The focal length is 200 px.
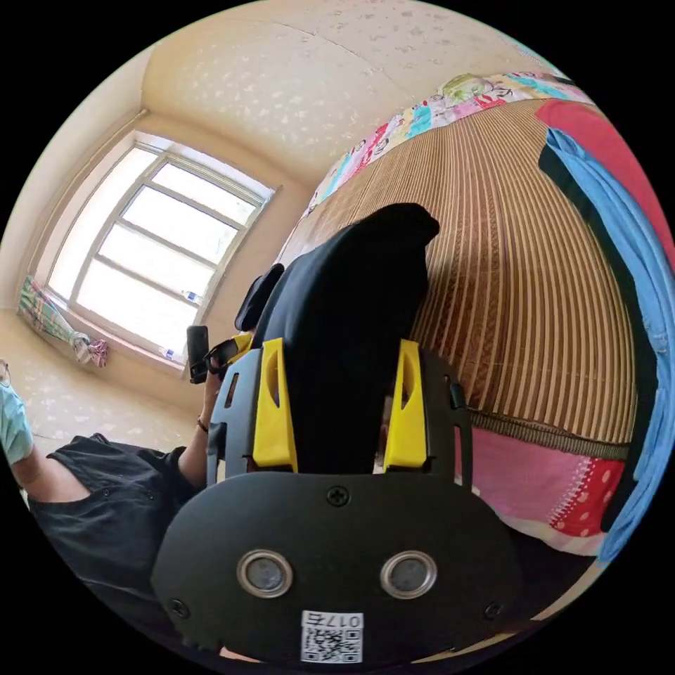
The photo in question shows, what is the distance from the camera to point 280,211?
1.59 metres

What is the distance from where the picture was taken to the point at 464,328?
0.16 m

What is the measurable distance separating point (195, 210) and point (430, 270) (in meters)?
2.20

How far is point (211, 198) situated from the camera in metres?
1.42

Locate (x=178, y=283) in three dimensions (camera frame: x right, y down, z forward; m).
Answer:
(-1.395, -0.553, 1.366)

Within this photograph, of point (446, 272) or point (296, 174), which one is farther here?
point (296, 174)

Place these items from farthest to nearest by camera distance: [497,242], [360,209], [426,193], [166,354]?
[166,354] > [360,209] > [426,193] > [497,242]

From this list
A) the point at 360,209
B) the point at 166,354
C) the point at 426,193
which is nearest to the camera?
the point at 426,193

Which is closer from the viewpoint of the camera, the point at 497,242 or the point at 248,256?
the point at 497,242

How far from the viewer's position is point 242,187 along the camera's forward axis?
1.51 metres

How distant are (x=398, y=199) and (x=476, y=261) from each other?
11.61 inches

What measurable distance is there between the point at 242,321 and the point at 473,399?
899mm

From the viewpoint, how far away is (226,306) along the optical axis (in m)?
1.49

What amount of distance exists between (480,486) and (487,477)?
1.1cm

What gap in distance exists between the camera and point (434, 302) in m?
0.20

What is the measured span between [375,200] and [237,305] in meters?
1.44

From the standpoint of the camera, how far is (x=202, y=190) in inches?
52.57

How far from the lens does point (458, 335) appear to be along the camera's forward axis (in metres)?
0.17

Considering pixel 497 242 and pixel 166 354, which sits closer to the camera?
pixel 497 242

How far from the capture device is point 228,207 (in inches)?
60.53

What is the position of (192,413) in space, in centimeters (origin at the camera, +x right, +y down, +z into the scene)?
(-125.3, 58.6, 138.6)

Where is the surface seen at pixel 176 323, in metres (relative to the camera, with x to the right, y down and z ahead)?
(-1.393, -0.196, 1.384)

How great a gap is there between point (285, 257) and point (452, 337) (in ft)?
3.56
